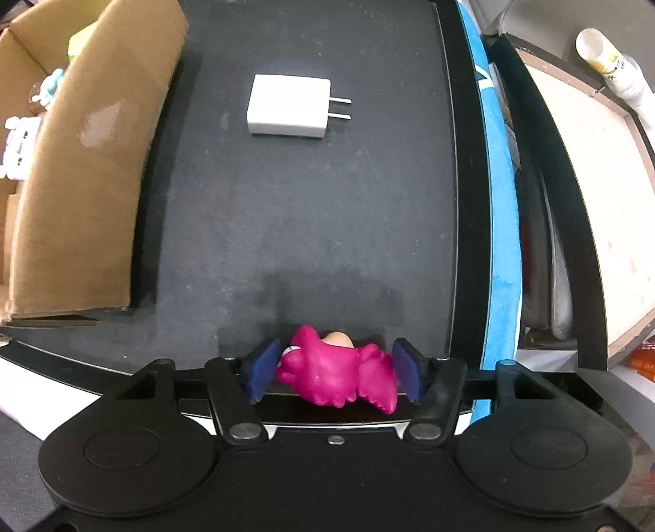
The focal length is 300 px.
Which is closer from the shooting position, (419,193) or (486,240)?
(486,240)

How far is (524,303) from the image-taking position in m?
0.27

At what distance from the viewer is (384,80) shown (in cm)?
18.9

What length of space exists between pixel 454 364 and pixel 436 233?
0.12m

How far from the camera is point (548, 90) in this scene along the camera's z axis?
25.8 cm

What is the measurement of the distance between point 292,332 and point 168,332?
0.250 ft

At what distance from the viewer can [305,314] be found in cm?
17.5

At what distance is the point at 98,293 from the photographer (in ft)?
0.35

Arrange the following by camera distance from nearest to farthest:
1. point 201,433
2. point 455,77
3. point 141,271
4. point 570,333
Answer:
point 201,433
point 141,271
point 455,77
point 570,333

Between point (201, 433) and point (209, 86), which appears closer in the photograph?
point (201, 433)

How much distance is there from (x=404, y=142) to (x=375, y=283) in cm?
9.7

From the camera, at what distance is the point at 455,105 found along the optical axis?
0.19m

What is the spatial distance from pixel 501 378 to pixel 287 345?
0.12m

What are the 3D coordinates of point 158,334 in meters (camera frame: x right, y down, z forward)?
(-0.108, 0.038, 0.159)

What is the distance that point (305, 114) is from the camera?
16.0 centimetres

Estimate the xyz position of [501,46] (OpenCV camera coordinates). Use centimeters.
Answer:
(17.6, -24.0, 22.3)

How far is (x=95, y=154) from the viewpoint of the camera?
97mm

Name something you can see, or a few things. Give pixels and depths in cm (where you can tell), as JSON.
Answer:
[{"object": "tray floor", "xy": [307, 213], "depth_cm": 17.8}, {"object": "wooden tray", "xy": [593, 184]}, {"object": "white charger", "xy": [288, 105], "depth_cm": 15.9}, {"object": "blue cloth", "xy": [497, 246]}, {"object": "box", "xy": [82, 164]}, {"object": "bottle", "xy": [609, 66]}]
